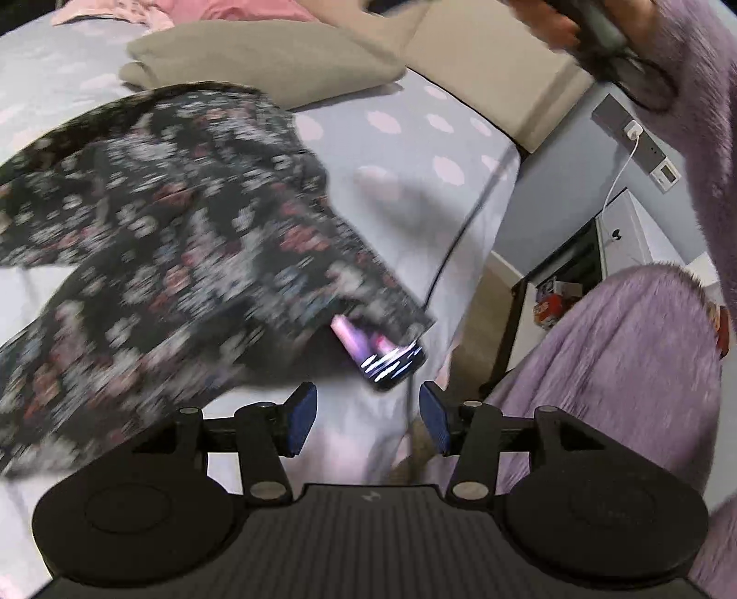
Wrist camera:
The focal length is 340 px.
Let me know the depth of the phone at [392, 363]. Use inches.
approx. 11.8 in
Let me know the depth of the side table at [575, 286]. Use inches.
approx. 38.4 in
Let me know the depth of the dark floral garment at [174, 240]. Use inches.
approx. 9.6 in
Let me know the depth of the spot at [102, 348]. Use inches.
approx. 8.0 in
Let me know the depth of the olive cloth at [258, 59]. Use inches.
approx. 16.2 in
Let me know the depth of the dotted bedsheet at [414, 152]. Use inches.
approx. 21.2 in
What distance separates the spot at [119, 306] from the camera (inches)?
approx. 8.5 in
